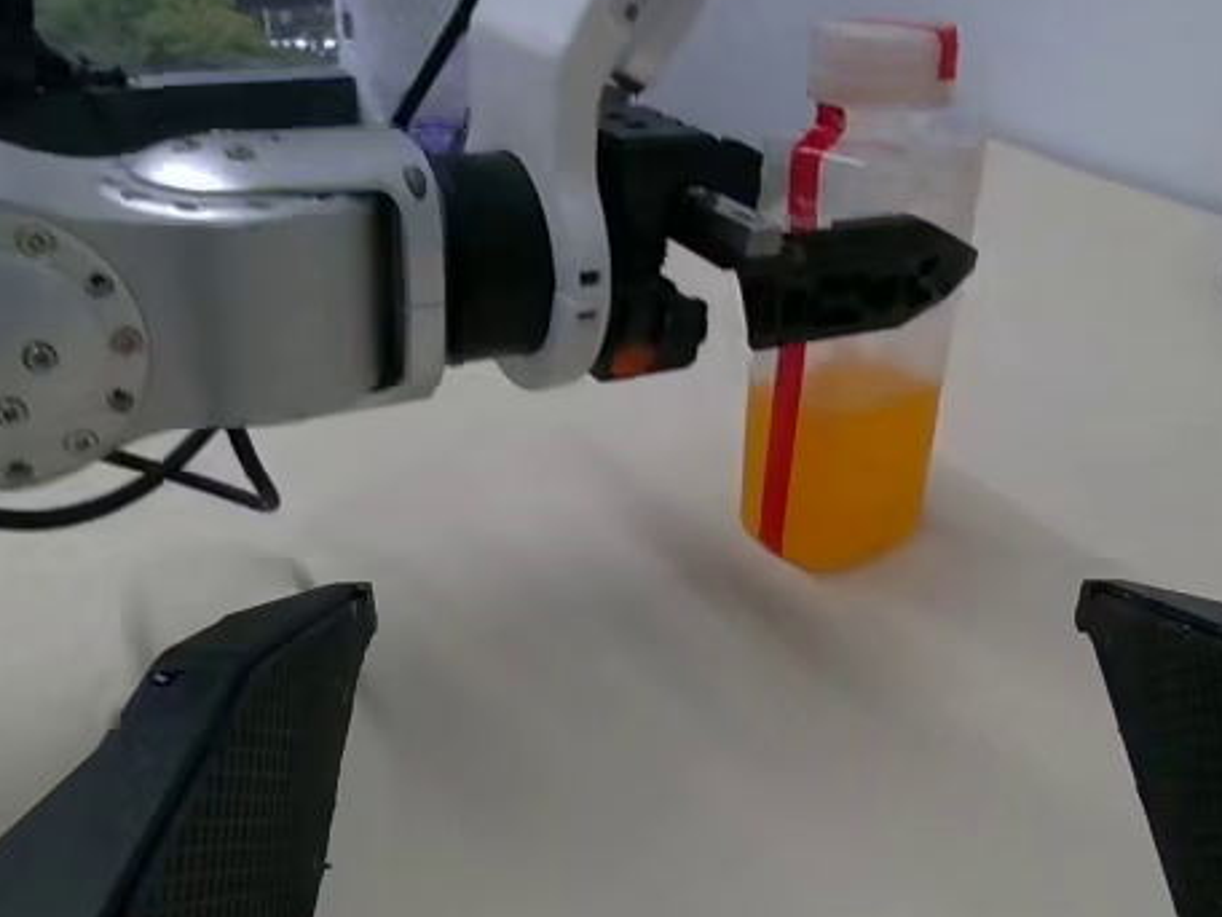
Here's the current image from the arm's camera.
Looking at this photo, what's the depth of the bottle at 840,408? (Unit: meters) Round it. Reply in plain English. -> The range from the camera to the bottle at 840,408 is 0.31 m.
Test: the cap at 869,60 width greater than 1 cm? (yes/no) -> yes
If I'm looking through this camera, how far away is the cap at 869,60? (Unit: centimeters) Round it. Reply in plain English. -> In this image, the depth of the cap at 869,60 is roughly 26 cm.
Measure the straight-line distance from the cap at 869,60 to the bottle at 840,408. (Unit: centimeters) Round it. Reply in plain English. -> The estimated distance from the bottle at 840,408 to the cap at 869,60 is 9 cm.
